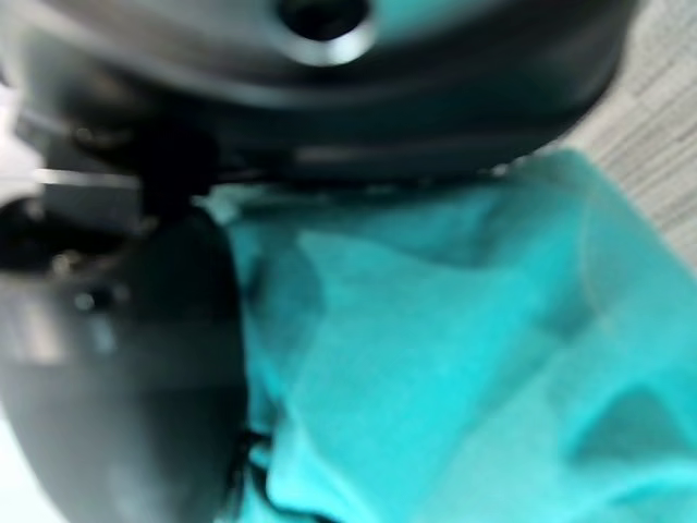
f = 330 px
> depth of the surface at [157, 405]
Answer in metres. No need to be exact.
0.06m
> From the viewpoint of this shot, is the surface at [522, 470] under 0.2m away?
yes
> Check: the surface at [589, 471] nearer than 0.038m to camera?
no
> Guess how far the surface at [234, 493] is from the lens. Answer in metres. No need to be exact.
0.08m
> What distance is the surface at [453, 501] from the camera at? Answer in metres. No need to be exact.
0.08m
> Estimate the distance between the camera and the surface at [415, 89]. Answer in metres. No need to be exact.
0.05m
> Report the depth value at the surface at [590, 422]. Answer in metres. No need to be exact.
0.07m
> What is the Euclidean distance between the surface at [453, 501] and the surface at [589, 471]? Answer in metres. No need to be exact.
0.03m
